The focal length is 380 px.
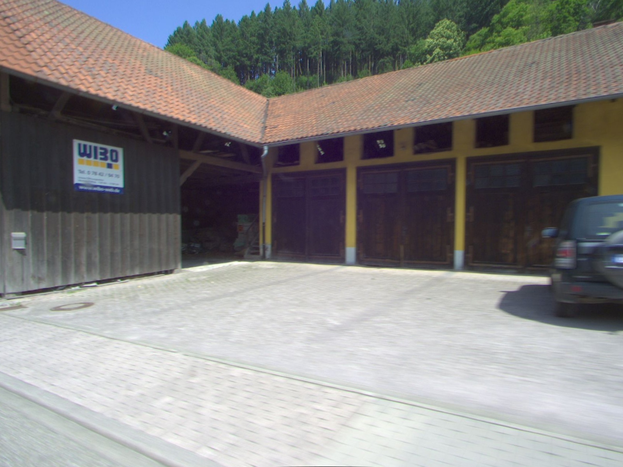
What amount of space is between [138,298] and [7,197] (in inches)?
143

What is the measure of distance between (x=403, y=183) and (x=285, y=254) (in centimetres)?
568

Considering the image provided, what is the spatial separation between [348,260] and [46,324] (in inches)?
378

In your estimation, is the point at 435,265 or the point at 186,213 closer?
the point at 435,265

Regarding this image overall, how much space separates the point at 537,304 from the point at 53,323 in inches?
343

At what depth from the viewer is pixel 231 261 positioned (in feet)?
54.5

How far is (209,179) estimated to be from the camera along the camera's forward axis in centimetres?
1831

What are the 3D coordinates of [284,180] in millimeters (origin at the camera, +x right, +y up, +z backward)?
(-1076, 2072, -15781)

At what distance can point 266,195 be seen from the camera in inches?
639

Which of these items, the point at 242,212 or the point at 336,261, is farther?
the point at 242,212

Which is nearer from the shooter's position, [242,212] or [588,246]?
[588,246]

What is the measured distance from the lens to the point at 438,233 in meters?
12.4

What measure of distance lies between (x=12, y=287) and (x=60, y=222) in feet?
5.79

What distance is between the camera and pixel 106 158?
10740 mm

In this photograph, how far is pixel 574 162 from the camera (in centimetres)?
1038

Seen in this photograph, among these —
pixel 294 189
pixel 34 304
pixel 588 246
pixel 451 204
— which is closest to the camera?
pixel 588 246

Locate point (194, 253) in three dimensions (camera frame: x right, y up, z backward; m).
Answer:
(-6.57, -1.08, -21.75)

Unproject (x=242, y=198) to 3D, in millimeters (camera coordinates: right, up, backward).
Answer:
(-4324, 2122, -24393)

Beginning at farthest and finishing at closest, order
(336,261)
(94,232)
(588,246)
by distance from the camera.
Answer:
(336,261)
(94,232)
(588,246)

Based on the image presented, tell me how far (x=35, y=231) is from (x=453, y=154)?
462 inches

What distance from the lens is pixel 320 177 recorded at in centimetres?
1483

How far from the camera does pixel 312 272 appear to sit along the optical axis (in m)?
12.4

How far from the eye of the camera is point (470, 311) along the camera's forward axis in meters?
6.59
